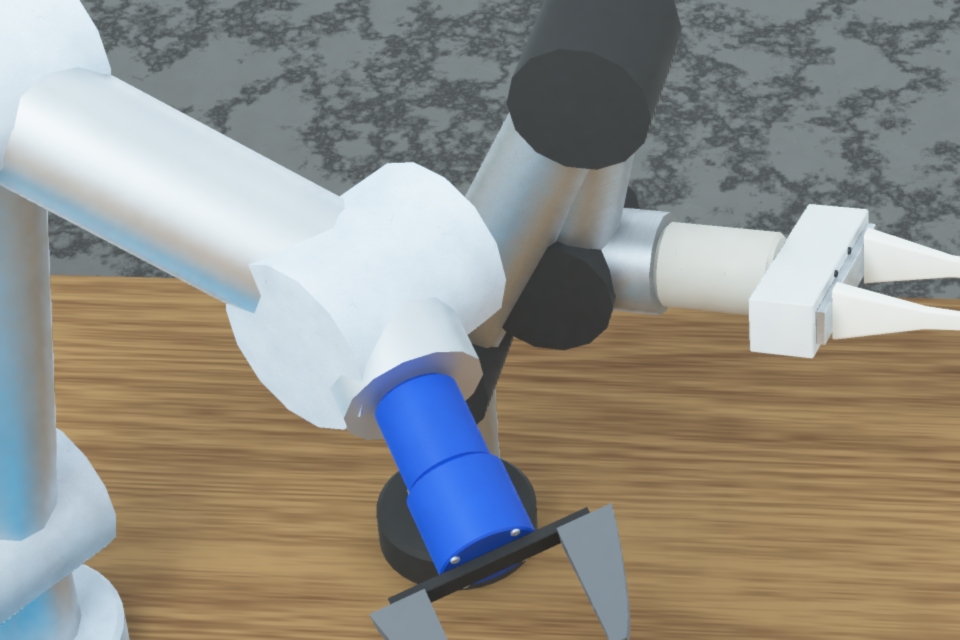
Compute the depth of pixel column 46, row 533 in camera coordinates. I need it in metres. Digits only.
1.7
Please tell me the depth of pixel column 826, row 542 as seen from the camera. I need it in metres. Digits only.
1.8
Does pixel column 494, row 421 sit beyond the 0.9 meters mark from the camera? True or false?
true
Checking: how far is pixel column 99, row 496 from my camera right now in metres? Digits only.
1.7
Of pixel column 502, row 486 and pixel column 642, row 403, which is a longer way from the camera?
pixel column 642, row 403
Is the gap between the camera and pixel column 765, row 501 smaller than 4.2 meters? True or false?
true
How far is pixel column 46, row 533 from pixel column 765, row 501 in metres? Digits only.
0.5
